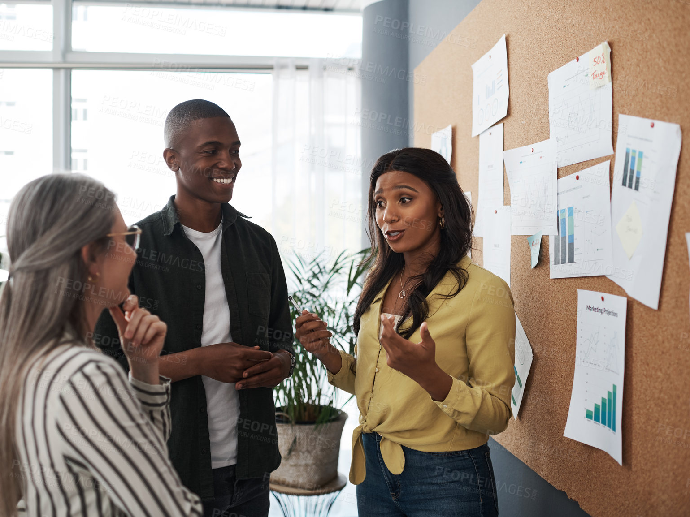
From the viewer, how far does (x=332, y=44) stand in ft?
12.9

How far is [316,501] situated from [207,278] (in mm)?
1788

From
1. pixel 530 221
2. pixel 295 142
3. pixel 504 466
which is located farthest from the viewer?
pixel 295 142

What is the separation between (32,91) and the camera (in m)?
3.63

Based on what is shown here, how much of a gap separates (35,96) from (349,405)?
10.0ft

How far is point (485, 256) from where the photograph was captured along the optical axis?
195 cm

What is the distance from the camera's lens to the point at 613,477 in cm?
121

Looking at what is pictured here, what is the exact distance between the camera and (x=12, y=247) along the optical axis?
33.1 inches

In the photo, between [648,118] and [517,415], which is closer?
[648,118]

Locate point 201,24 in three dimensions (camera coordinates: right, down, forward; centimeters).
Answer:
(-103, -168, 380)

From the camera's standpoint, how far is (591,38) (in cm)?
127

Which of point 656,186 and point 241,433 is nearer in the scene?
point 656,186

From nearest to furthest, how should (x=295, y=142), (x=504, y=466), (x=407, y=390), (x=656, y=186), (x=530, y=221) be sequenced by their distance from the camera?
(x=656, y=186)
(x=407, y=390)
(x=530, y=221)
(x=504, y=466)
(x=295, y=142)

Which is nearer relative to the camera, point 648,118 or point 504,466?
point 648,118

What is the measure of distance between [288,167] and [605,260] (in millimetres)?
2709

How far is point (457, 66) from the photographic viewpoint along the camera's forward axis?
7.23 feet

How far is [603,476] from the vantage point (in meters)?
1.25

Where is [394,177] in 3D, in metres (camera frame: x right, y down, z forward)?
(0.13, -0.21, 1.37)

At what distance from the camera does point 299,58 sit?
12.2ft

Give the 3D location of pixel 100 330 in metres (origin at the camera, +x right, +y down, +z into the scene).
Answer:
(-0.60, 0.18, 1.29)

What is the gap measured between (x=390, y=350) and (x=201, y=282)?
1.89ft

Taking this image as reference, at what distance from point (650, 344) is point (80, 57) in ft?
12.8

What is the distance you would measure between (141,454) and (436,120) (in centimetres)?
211
